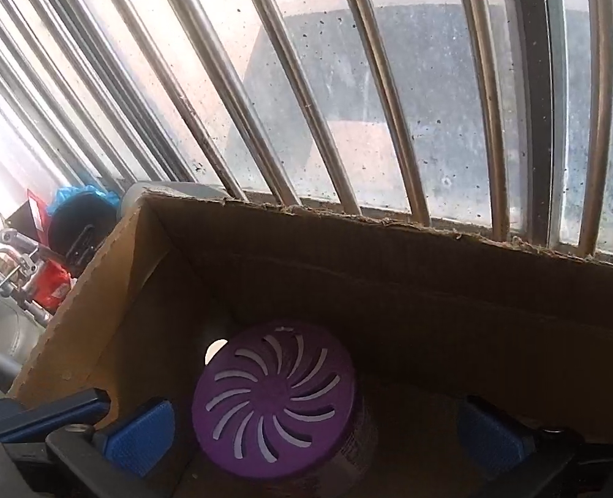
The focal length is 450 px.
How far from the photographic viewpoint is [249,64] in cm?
60.5

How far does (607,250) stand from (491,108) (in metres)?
0.304

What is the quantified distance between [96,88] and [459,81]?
66.8cm

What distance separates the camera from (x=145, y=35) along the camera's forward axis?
60.1cm

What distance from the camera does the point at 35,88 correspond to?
0.885 meters

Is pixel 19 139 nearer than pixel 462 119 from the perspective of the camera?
No

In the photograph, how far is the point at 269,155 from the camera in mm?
709

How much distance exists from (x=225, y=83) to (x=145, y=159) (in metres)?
0.374

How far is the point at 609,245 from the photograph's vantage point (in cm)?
55.1

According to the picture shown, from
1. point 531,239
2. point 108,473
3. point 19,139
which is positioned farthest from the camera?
point 19,139

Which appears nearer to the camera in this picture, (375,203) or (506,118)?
(506,118)

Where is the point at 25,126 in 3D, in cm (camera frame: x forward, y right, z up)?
(112.2, -81.9, 38.0)

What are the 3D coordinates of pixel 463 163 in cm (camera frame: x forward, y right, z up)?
(58.3, 21.0, 11.9)

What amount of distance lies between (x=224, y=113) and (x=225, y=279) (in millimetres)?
570

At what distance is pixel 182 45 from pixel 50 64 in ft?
1.316

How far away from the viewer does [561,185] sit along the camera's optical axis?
0.529 metres

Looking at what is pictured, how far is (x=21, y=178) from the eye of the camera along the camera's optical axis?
124.6cm

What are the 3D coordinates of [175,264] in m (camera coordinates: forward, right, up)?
(0.193, -0.057, -0.006)

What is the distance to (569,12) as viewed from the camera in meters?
0.354

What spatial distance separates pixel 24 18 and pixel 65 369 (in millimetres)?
908

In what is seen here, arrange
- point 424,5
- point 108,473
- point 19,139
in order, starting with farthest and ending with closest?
point 19,139
point 424,5
point 108,473

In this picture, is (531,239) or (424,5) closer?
(424,5)

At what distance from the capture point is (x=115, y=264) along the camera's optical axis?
0.558ft
